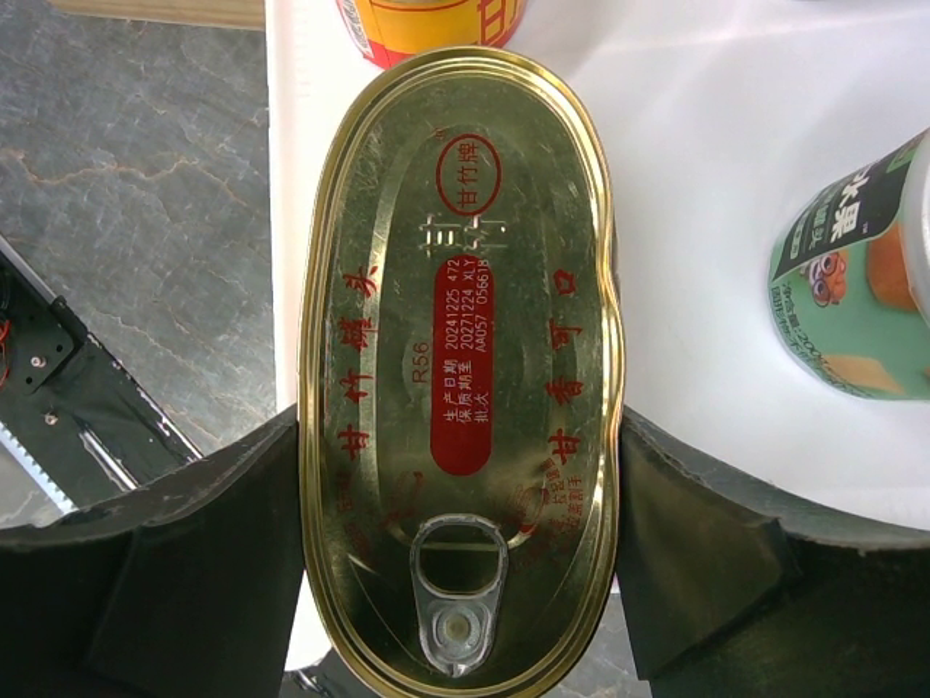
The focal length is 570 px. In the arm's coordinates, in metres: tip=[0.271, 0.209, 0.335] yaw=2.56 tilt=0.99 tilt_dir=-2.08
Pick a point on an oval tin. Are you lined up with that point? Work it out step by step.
Oval tin: pixel (462, 348)
Where the gripper would land if it went straight down: (457, 415)
Error right in the image ≈ 0.004 m
Error up in the image ≈ 0.014 m
Image right, in the arm's axes = (cos(yaw), sin(yaw)) = (cos(2.56), sin(2.56)) = (-0.836, 0.549)
Image up, in the arm's axes = (-sin(yaw), cos(yaw)) = (-0.549, -0.836)
Move = error right × image right + error up × image up = 0.004 × (-0.836, 0.549) + 0.014 × (-0.549, -0.836) = (-0.011, -0.010) m
Target = tip + move = (0.271, 0.209) + (-0.011, -0.010) = (0.260, 0.199) m
Length of the move = √((-0.011)² + (-0.010)²) = 0.015 m
Lined up (within 0.02 m)? 0.015 < 0.02, so yes
